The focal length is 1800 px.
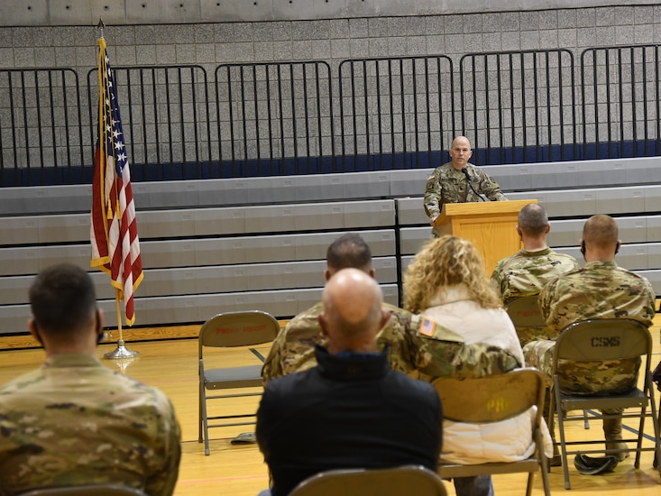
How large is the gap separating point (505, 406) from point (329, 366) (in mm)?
2096

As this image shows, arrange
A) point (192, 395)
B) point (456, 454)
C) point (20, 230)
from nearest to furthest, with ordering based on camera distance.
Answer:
point (456, 454)
point (192, 395)
point (20, 230)

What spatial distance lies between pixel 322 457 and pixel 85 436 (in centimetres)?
60

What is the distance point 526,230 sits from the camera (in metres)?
10.3

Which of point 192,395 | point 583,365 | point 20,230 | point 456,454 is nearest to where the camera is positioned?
point 456,454

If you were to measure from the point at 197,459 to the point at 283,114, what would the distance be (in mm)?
12790

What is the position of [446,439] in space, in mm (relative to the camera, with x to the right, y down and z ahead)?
(430, 709, 6643)

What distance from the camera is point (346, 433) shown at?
443 centimetres

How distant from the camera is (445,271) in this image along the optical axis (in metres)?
6.92

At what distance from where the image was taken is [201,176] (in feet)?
70.7

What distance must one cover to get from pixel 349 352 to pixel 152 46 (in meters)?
18.6

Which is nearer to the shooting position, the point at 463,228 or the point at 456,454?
the point at 456,454

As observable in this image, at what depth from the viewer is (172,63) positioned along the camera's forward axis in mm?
22771

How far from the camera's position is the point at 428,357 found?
252 inches

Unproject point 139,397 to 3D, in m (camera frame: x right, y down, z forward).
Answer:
(-0.47, 0.37, 4.41)

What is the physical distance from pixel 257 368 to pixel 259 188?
9204mm

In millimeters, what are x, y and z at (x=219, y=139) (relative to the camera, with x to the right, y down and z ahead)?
(-1245, -1219, 20151)

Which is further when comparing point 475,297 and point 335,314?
point 475,297

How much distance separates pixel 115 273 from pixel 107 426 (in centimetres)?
1354

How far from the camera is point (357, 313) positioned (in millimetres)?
4604

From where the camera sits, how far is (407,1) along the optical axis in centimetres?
2291

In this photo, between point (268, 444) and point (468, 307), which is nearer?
point (268, 444)

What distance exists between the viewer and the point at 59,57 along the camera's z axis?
74.3 ft
